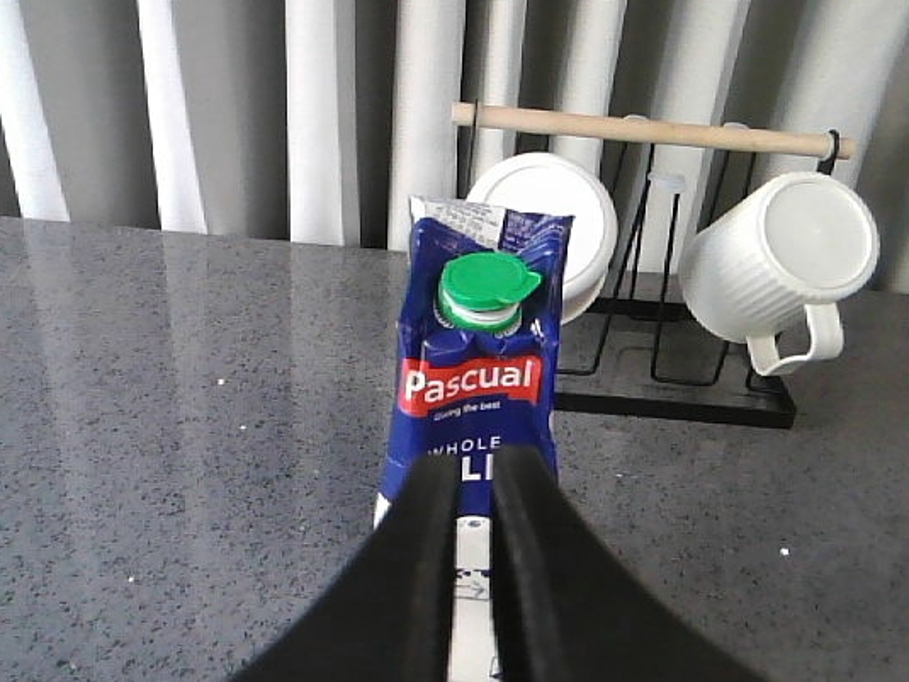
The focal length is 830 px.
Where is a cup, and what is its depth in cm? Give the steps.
Location: (794, 249)
Endpoints: (716, 334), (871, 217)
Size in the image = √((871 - 716)² + (334 - 217)²) = 194 px
Real size ≈ 11.4 cm
Distance = focal length · real size / size in the image = 830 · 11.4 / 194 = 48.8 cm
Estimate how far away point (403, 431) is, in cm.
28.6
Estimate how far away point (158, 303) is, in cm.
61.0
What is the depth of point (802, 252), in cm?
45.8
